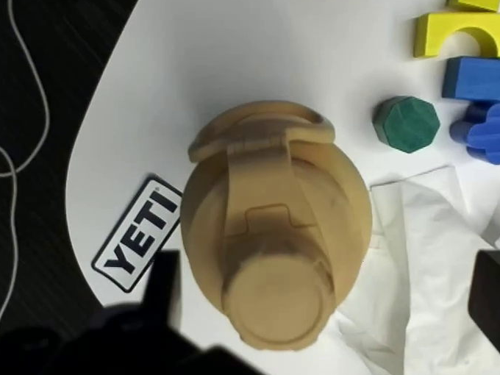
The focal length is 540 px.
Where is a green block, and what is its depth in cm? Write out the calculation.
Pixel: (406, 124)
Endpoints: (395, 148), (415, 98)
Apparent size = √((415 − 395)² + (148 − 98)²) = 54 px
Physical size ≈ 3.8 cm
Distance = focal length × physical size / apparent size = 540 × 3.8 / 54 = 38.0 cm
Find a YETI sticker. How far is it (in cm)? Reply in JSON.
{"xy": [148, 221], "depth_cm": 46.4}
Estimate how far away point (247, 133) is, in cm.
22.2
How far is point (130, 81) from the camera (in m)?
0.436
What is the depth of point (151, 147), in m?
0.448
